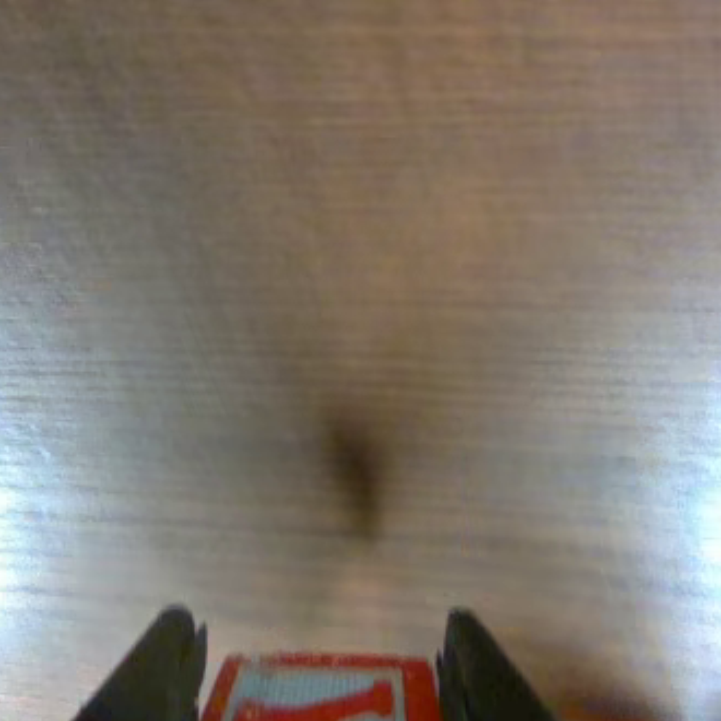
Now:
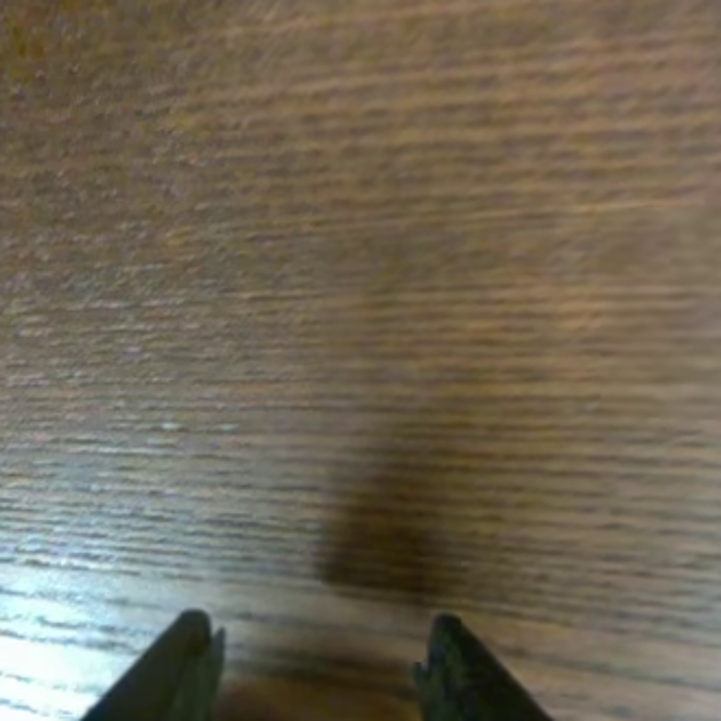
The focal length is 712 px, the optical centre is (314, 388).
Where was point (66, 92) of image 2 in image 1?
out of view
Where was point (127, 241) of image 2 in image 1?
[187, 125]
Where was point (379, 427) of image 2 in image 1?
[495, 348]
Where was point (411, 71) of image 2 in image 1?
out of view
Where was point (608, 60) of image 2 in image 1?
out of view
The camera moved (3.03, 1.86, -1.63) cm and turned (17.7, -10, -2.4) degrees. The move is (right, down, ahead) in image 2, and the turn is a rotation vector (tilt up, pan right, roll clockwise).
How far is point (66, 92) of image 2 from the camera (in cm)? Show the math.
Match in image 1: out of view, so can't triangulate
Estimated depth: about 11.1 cm
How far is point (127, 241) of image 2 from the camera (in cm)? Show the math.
Match in image 1: (187, 125)
Lens distortion: small
With the camera's turn undone = (187, 125) rotated by (-17.7, 10, 2.4) degrees = (323, 356)
Shift in x = 323 - 127 = 196 px
Pixels from centre = 323 - 314 = 9 px
Depth = (focal length * move right - pixels from centre * move ahead) / shift = (712 * 3.03 - 9 * (-1.63)) / 196 = (2157.36 - (-14.67)) / 196 = 2172.03 / 196 = 11.1 cm
